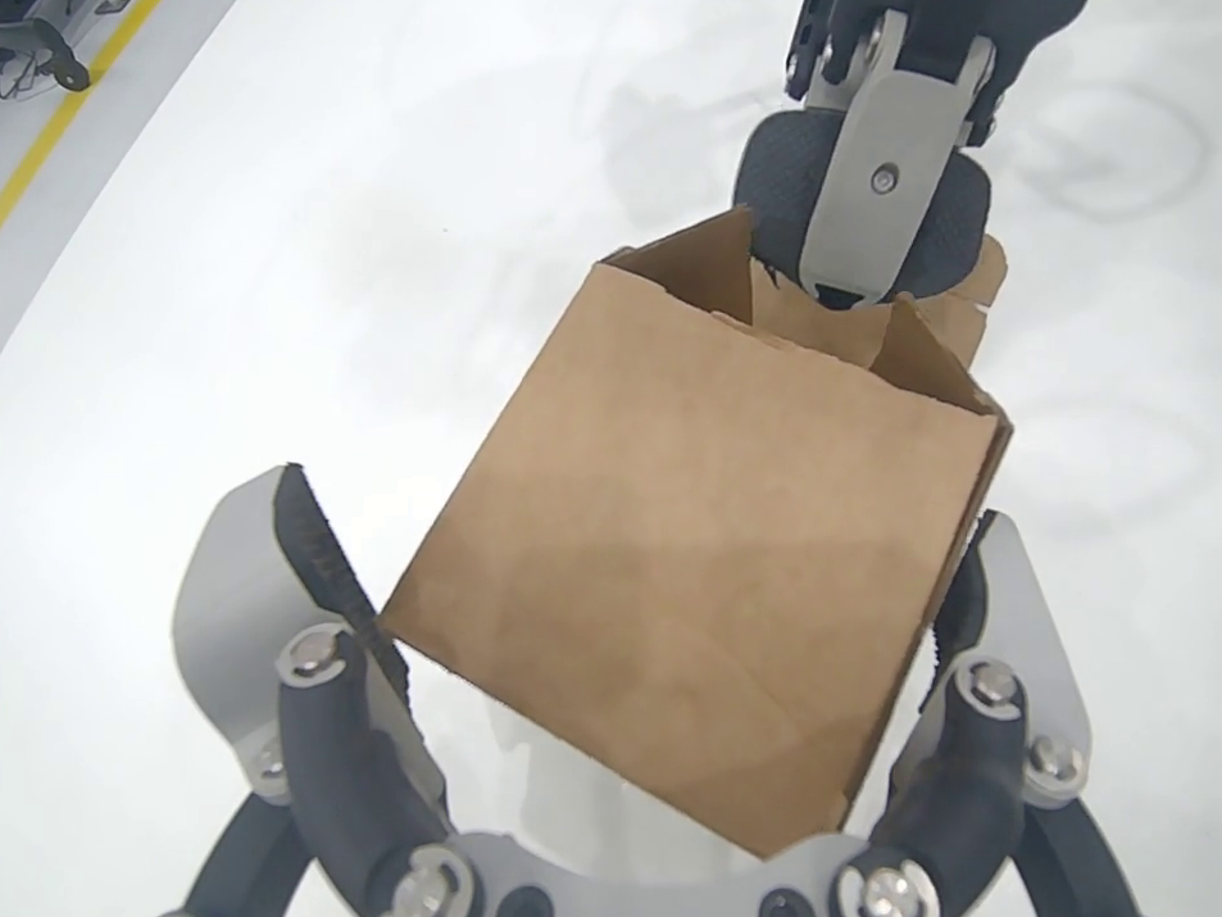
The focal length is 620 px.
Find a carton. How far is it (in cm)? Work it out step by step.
Location: (696, 548)
Edge pixels: (540, 351), (944, 590)
Apparent span = sqrt((944 - 540)^2 + (590 - 351)^2) = 469 px
Physical span: about 8.2 cm
Depth = focal length * physical span / apparent span = 620 * 8.2 / 469 = 10.8 cm
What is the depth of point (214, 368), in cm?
22.5
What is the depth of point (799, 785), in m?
0.09
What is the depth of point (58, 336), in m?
0.24
